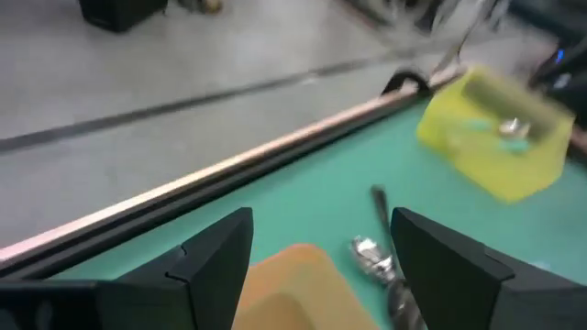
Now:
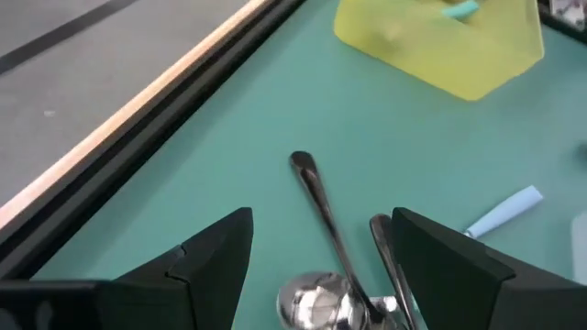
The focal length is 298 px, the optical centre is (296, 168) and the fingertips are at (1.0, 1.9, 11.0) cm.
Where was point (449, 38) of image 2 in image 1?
[498, 158]
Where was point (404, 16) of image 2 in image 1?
[464, 134]
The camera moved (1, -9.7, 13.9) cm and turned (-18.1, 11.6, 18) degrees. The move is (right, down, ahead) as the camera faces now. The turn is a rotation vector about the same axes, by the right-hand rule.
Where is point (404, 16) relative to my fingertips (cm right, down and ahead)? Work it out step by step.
Same point in image 1: (464, 134)
Lens distortion: small
With the camera's turn undone = (464, 134) rotated by (18.1, -11.6, -18) degrees = (373, -4)
Disparity in x = 373 - 404 = -31 px
Pixels from centre = 373 - 296 = 77 px
Depth = (focal length * move right - pixels from centre * move ahead) / disparity = (298 * 1 - 77 * 13.9) / (-31) = (298 - 1070.3) / (-31) = -772.3 / (-31) = 24.9 cm
Right of the camera: about 9.2 cm
Down from the camera: about -12.8 cm
Offset = (right, down, depth) - fingertips = (9.2, -12.8, 24.9) - (1.0, 1.9, 11.0) = (8.2, -14.7, 13.9) cm
Between the fingers? no
